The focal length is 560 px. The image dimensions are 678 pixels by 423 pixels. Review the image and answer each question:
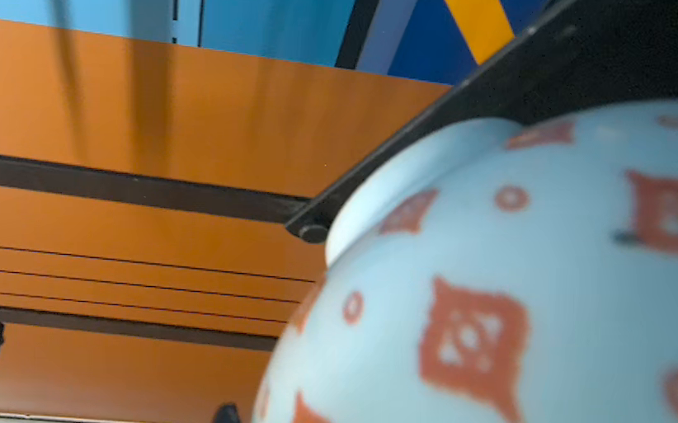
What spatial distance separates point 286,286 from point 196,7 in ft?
0.821

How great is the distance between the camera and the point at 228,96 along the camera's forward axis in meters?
0.268

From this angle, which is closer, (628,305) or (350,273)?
(628,305)

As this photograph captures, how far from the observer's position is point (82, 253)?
0.384 m

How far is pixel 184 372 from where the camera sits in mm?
576

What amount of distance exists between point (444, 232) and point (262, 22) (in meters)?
0.188

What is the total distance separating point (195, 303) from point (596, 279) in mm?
426

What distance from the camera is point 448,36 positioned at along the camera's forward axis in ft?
0.807

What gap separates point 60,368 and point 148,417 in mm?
164

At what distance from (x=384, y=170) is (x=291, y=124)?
192mm

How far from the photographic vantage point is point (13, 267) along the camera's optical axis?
39.8 centimetres

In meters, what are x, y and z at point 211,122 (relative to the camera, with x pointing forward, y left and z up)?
(0.282, 0.068, 0.044)

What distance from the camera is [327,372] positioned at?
0.232 ft

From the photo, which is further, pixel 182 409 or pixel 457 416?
pixel 182 409

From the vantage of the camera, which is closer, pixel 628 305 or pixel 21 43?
pixel 628 305

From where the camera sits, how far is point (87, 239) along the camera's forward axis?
1.217ft

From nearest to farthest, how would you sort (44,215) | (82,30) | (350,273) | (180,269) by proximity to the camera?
1. (350,273)
2. (82,30)
3. (44,215)
4. (180,269)

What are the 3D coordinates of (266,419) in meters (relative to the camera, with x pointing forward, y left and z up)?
(0.079, 0.010, -0.025)

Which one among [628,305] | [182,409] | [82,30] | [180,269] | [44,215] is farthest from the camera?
[182,409]

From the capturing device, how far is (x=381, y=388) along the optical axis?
2.54 inches

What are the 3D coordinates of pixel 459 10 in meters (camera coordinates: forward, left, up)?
(0.235, -0.050, 0.081)

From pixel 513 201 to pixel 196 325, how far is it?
456mm

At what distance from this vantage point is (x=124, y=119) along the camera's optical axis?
0.908 ft
